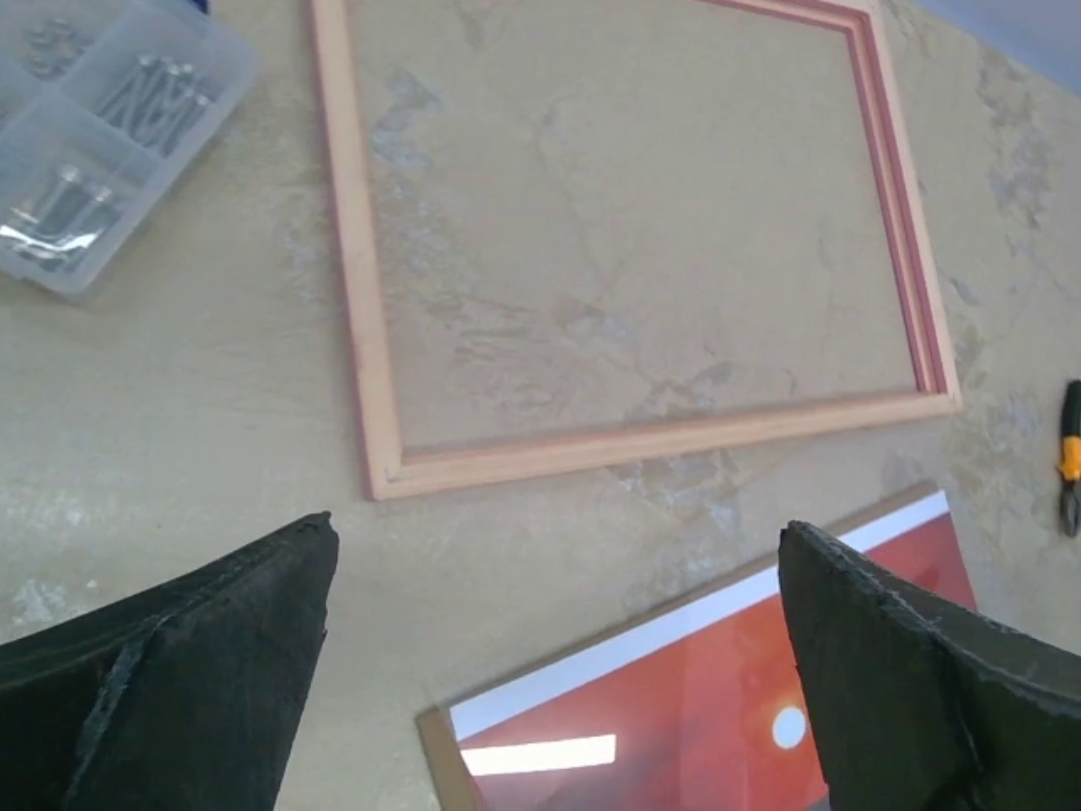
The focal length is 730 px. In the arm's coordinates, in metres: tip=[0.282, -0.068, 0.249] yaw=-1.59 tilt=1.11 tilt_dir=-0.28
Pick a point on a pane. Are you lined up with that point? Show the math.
Pane: pixel (637, 277)
Where the gripper would land if lowered vertically: (358, 546)
Offset right in the picture ≈ 0.157 m
Offset up in the picture ≈ 0.166 m
Picture right, in the arm's axes = (cos(yaw), sin(yaw)) = (cos(-1.59), sin(-1.59)) = (-0.019, -1.000)
Picture up, in the arm's axes = (-sin(yaw), cos(yaw)) = (1.000, -0.019)
Move = offset right × picture right + offset up × picture up = 0.157 × (-0.019, -1.000) + 0.166 × (1.000, -0.019) = (0.163, -0.160) m
Goal = tip + move = (0.282, -0.068) + (0.163, -0.160) = (0.445, -0.228) m
Length of the move = √(0.163² + (-0.160)²) = 0.228 m
Lined up (within 0.02 m)? 0.228 ≥ 0.02, so no
